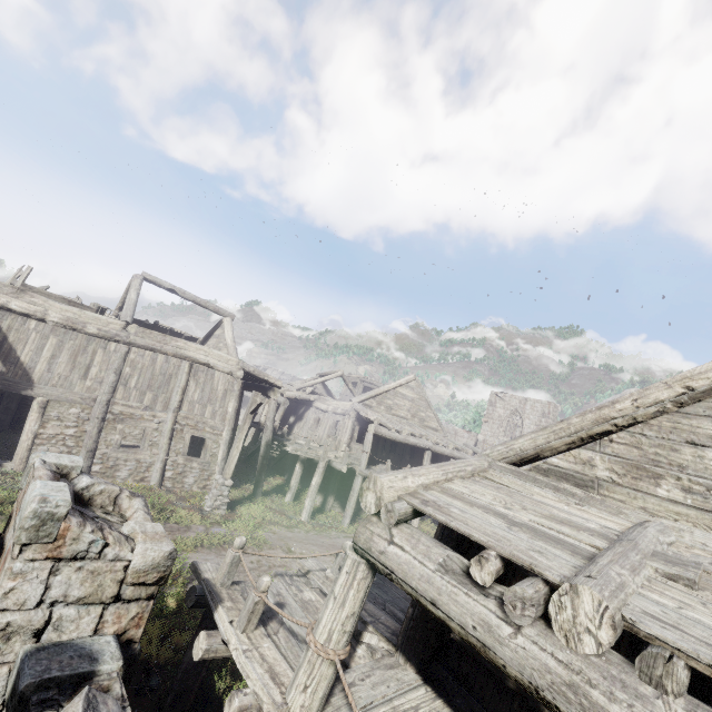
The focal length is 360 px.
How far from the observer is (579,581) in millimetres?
2637

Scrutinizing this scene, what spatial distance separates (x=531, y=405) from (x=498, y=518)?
33.3 metres

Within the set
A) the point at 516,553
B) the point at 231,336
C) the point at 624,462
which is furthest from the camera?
the point at 231,336

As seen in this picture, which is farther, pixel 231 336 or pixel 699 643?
pixel 231 336

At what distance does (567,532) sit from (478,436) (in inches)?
1348

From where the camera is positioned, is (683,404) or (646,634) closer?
(646,634)

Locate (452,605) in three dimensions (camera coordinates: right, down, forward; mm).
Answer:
(842, 2186, 3115)

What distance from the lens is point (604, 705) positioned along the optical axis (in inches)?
88.7

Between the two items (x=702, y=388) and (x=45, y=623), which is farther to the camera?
(x=702, y=388)

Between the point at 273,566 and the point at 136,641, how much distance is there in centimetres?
757

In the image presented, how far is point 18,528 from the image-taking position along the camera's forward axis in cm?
310

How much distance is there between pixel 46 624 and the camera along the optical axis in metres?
3.27

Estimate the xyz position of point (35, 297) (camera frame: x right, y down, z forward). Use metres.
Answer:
(-10.96, -1.99, 12.16)

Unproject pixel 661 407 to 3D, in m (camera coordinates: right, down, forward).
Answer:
(3.81, 0.65, 4.45)

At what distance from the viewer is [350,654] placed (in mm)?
5262

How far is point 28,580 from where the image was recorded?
3154mm

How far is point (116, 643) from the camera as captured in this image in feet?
11.2

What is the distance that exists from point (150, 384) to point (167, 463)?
10.8 ft

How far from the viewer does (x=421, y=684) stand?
16.0 feet

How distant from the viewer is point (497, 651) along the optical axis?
2770 mm

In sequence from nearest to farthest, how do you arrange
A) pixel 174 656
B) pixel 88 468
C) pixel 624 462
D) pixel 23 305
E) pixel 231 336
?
pixel 624 462 < pixel 174 656 < pixel 23 305 < pixel 88 468 < pixel 231 336

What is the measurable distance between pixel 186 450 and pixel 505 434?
113 ft

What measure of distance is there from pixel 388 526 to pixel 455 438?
121 ft
